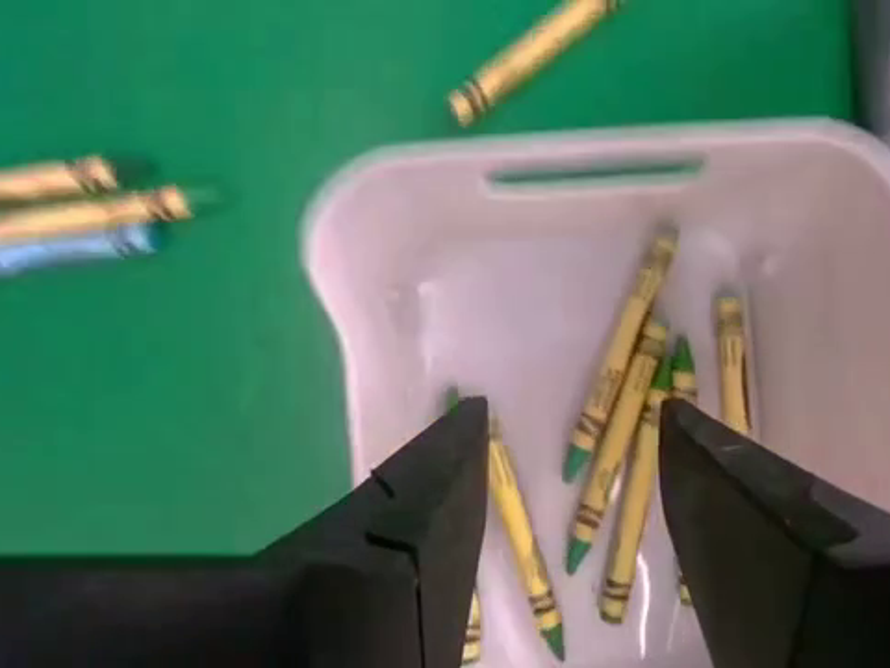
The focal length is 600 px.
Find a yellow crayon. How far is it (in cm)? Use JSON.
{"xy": [657, 260], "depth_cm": 20.7}
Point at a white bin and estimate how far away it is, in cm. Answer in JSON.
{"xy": [471, 262], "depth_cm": 20.8}
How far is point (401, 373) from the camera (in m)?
0.20
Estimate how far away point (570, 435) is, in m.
0.21
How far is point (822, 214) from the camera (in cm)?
16.1
